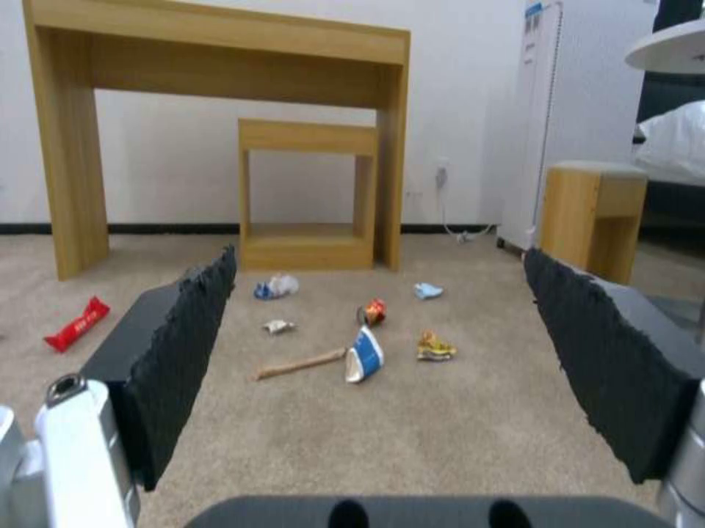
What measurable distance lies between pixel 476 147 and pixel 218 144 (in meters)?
1.590

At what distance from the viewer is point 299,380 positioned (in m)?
0.873

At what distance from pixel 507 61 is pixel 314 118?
126.6cm

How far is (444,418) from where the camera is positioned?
78.4 centimetres

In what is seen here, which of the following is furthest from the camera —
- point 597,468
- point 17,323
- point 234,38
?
point 234,38

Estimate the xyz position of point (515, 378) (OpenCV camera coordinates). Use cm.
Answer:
(42.7, 22.9, 92.8)

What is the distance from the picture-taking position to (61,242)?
129.4 cm

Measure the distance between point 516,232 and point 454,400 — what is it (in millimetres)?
1340

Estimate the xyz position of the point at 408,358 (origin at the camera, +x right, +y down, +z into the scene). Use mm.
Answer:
(154, 201, 988)

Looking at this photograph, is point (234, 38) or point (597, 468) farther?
point (234, 38)

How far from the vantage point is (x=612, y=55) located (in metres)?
1.704

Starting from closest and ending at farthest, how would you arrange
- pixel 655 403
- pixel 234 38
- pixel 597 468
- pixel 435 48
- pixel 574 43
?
pixel 655 403
pixel 597 468
pixel 234 38
pixel 574 43
pixel 435 48

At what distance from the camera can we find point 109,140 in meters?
1.821

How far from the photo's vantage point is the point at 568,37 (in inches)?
64.87

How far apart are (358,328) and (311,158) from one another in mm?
1140

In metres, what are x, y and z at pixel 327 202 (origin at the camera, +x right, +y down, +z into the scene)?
(-0.155, -0.278, 2.112)

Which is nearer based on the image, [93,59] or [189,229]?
[93,59]

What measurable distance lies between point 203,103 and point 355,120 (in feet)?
2.777

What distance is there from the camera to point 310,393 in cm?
83.1

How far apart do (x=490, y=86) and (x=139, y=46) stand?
194.6cm

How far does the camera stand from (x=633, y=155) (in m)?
2.403

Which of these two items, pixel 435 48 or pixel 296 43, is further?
pixel 435 48

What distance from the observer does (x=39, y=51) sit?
46.14 inches
